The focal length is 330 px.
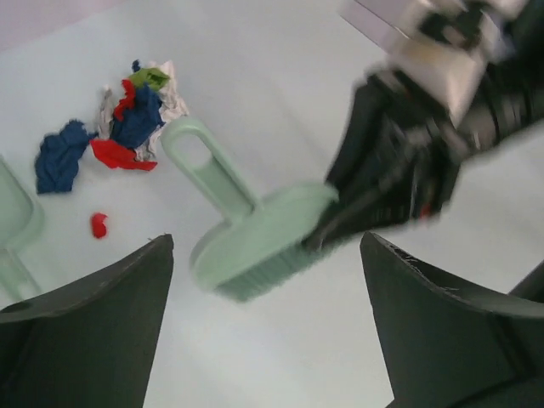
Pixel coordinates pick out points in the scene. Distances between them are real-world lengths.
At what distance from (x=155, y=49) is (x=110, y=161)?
0.217 metres

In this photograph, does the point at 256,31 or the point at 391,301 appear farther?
the point at 256,31

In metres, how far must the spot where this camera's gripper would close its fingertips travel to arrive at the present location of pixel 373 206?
0.098

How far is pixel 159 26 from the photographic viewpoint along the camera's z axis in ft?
1.755

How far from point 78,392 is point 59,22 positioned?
22.56 inches

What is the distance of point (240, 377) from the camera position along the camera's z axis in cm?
40.4

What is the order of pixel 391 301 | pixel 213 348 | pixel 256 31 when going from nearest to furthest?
pixel 391 301 → pixel 213 348 → pixel 256 31

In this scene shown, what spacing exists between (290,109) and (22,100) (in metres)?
0.390

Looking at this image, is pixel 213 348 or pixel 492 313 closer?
pixel 492 313

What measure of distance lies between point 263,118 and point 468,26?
0.384 m

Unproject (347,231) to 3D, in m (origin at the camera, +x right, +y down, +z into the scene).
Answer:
(0.051, 0.018, 0.235)

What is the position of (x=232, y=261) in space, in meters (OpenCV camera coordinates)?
(-0.029, 0.037, 0.226)

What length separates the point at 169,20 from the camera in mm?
540

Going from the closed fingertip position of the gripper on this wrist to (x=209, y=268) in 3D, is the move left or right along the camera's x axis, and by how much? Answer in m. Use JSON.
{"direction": "left", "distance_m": 0.043}

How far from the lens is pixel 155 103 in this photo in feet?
1.458

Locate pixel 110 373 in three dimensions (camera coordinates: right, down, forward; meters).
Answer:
(-0.044, 0.045, 0.088)

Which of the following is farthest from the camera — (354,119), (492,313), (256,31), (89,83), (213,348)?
(256,31)

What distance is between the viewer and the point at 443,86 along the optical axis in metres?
0.164

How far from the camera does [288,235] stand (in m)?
0.229

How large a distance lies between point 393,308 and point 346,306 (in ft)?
1.140

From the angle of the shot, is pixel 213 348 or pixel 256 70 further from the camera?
pixel 256 70

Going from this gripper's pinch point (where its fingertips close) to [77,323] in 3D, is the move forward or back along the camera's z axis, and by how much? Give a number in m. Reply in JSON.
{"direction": "back", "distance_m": 0.074}

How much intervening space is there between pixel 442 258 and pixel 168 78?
1.564 feet

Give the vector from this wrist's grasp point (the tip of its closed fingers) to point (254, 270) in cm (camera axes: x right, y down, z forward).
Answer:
(-1.3, 3.0, 9.7)

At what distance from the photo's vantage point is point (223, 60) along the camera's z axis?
530 millimetres

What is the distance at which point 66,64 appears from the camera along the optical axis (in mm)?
497

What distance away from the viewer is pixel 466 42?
0.146 metres
